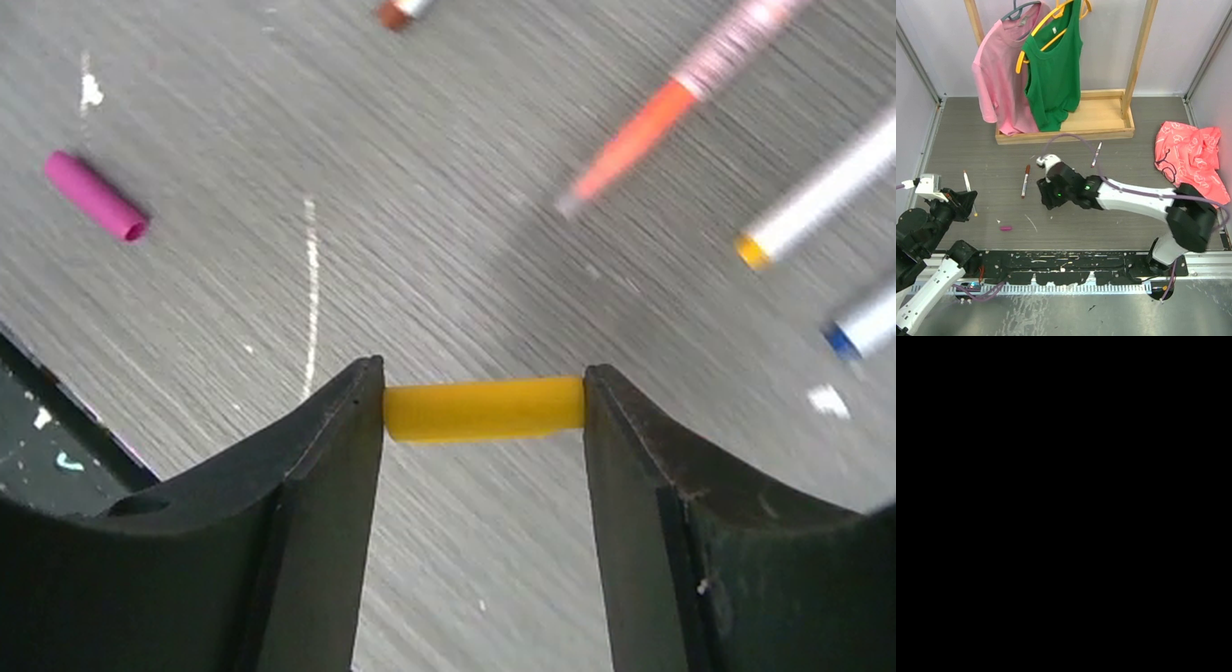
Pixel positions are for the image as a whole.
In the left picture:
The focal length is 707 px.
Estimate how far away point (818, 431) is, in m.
0.22
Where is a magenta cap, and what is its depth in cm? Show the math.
Position in the image: (97, 198)
Edges: (50, 156), (141, 238)
Span in the image = √((141 - 50)² + (238 - 156)²) = 122 px
Actual span ≈ 4.5 cm
Distance from the camera = focal length × actual span / span in the image = 707 × 4.5 / 122 = 26.1 cm
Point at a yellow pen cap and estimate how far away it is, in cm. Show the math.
Position in the image: (482, 409)
Edges: (482, 382), (486, 441)
Span in the image = √((486 - 482)² + (441 - 382)²) = 59 px
Actual span ≈ 1.2 cm
Distance from the camera = focal length × actual span / span in the image = 707 × 1.2 / 59 = 14.4 cm
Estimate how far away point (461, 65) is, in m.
0.23
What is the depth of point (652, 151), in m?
0.22
